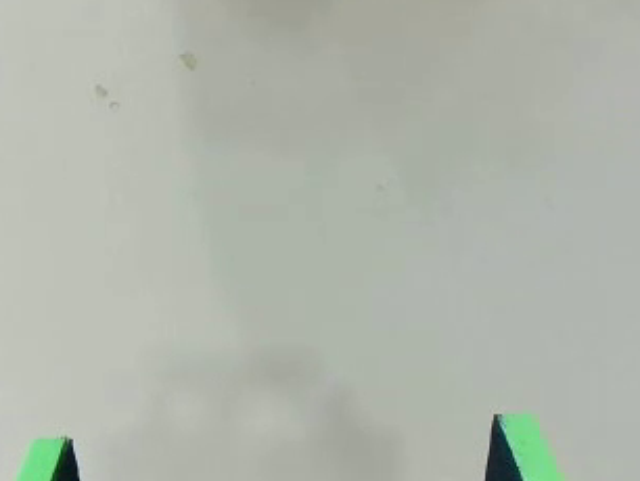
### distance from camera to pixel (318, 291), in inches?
16.6 in

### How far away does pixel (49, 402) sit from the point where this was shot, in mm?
428 mm

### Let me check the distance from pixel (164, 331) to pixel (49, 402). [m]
0.086 m

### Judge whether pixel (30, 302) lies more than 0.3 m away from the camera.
yep

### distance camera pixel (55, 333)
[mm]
432 mm

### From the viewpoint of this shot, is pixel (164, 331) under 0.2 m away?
nope

